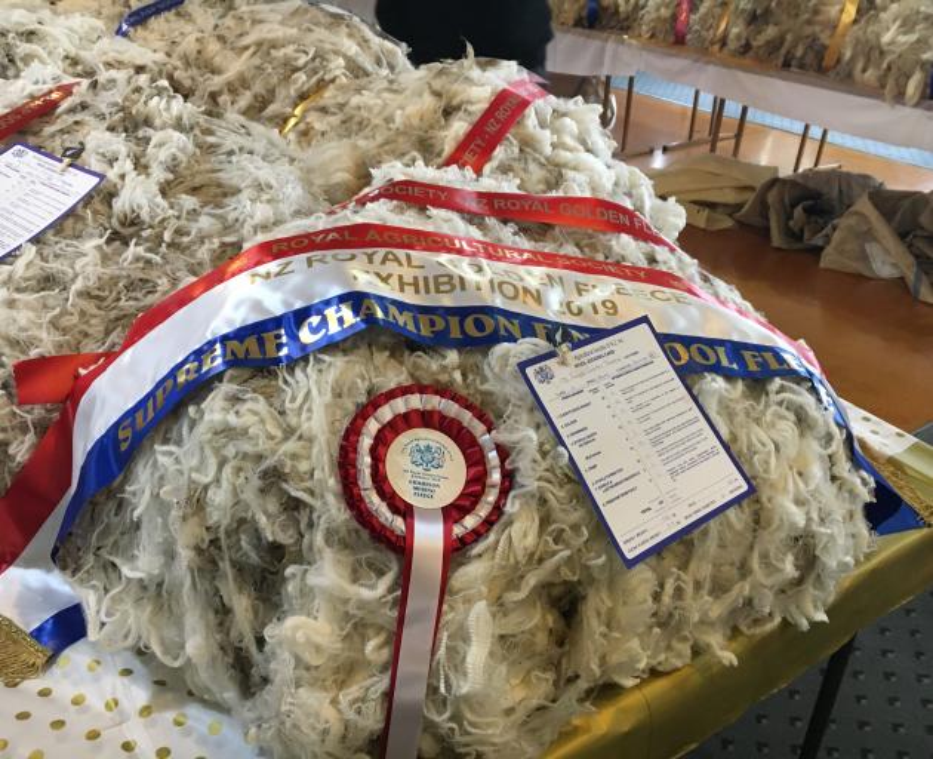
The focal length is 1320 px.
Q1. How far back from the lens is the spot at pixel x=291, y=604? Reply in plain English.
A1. From the viewpoint of this photo, the spot at pixel x=291, y=604 is 119.5 centimetres away.

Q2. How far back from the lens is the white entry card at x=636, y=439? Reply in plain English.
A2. From the viewpoint of this photo, the white entry card at x=636, y=439 is 127.6 centimetres away.

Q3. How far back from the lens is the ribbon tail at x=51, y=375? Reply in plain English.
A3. From the viewpoint of this photo, the ribbon tail at x=51, y=375 is 140.0 centimetres away.

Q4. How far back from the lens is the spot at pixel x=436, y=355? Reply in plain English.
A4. From the viewpoint of this photo, the spot at pixel x=436, y=355 is 129.7 centimetres away.

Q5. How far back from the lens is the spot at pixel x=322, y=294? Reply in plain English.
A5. From the viewpoint of this photo, the spot at pixel x=322, y=294 is 130.1 centimetres away.

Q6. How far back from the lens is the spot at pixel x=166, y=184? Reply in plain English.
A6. From the viewpoint of this photo, the spot at pixel x=166, y=184 is 160.7 centimetres away.

